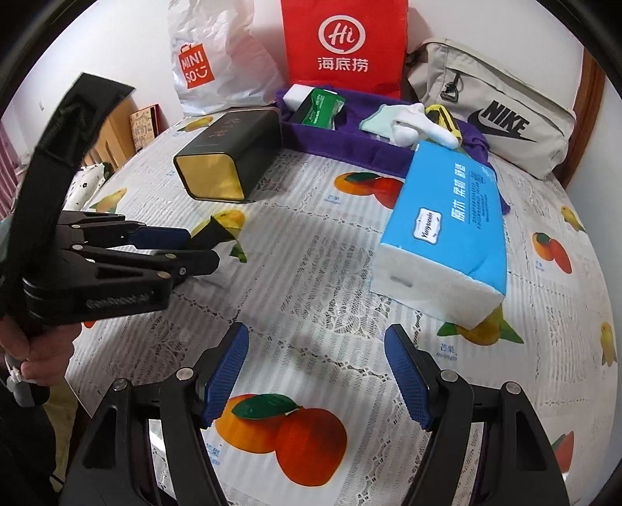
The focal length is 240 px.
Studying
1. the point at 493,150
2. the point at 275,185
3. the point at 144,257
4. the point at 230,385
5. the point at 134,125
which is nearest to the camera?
the point at 230,385

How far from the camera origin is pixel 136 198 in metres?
0.263

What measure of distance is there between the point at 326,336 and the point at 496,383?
0.136 m

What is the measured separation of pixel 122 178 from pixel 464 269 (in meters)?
0.495

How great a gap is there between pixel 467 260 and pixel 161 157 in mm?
453

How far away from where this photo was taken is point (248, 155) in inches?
8.34

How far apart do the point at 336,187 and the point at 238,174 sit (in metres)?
0.102

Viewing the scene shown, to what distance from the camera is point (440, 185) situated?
0.154 m

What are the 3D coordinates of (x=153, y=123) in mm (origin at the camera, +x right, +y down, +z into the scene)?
(-577, -502, 595)

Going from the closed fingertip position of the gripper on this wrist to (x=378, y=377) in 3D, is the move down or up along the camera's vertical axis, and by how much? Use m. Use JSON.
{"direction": "down", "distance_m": 0.035}

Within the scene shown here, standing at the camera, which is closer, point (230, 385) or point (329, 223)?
point (230, 385)

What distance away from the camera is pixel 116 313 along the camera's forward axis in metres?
0.079

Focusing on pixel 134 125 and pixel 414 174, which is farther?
pixel 134 125

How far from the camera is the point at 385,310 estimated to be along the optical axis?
16.4 centimetres

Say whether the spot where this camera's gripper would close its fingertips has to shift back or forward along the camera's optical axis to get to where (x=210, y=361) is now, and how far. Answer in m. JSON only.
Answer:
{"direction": "back", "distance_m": 0.049}

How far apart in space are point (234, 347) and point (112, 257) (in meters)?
0.084

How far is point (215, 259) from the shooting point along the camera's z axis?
0.172 metres

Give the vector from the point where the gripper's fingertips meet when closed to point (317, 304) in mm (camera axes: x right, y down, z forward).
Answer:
(0, -8, 39)

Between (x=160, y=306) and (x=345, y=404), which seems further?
(x=345, y=404)

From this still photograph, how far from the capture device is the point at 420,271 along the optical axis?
0.131 m

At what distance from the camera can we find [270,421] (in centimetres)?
12.3

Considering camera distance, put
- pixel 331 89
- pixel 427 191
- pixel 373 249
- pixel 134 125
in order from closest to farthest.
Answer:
1. pixel 427 191
2. pixel 373 249
3. pixel 331 89
4. pixel 134 125

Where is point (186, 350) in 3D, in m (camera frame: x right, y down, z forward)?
(-0.094, 0.062, 0.149)

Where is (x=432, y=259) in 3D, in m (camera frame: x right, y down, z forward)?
(0.064, -0.003, 0.121)

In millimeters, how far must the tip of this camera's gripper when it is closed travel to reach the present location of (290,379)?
41

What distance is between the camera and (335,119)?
12.72 inches

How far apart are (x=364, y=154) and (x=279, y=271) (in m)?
0.170
